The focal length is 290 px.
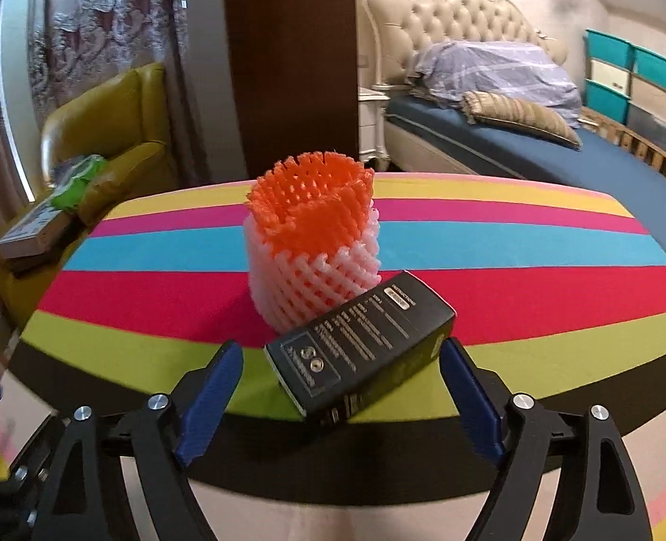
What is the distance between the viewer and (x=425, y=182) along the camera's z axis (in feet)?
1.001

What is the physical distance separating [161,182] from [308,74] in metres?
0.861

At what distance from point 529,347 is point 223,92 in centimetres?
148.0

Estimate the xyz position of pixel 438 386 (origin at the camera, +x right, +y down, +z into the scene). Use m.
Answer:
(0.055, 0.062, 0.138)

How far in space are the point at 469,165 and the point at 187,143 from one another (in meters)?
1.453

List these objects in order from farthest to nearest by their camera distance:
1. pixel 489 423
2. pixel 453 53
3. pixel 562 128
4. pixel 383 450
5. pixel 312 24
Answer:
pixel 453 53, pixel 562 128, pixel 312 24, pixel 383 450, pixel 489 423

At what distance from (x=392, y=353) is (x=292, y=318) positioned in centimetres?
5.7

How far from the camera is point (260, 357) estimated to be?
16.0 cm

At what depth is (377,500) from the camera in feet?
0.323

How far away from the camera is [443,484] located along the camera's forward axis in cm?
9.9

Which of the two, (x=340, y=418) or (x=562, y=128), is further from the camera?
(x=562, y=128)

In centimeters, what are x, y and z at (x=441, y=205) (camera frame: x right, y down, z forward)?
(10.6, -6.4, 26.8)

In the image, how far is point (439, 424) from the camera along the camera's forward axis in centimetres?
12.2

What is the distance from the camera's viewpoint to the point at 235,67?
461 millimetres

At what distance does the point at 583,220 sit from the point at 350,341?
0.318m

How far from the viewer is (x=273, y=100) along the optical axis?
528 millimetres

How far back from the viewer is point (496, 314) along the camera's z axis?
0.551 ft

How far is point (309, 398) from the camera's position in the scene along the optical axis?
106 mm

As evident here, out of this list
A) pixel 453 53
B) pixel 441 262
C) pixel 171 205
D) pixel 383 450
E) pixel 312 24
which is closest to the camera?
pixel 383 450

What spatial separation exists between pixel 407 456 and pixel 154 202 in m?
0.401

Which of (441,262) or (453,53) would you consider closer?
(441,262)

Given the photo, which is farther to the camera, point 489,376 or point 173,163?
point 173,163

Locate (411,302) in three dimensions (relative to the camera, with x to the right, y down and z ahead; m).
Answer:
(0.037, 0.015, 0.134)
